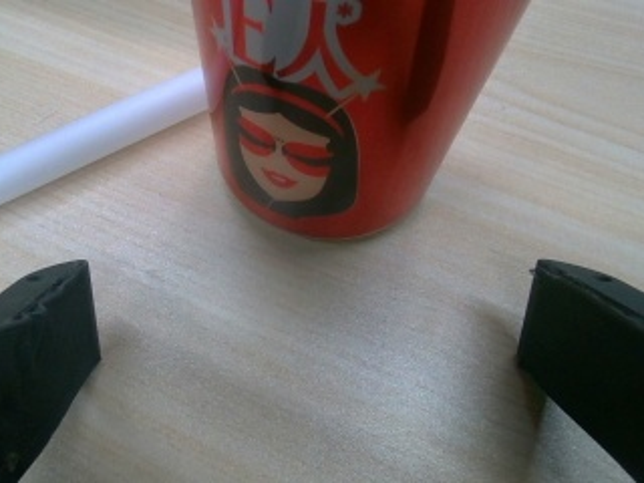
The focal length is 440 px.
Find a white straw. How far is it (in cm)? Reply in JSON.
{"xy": [11, 170], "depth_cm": 11.3}
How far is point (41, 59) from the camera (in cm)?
14.0
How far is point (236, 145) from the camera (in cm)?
9.0
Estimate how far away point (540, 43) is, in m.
0.143
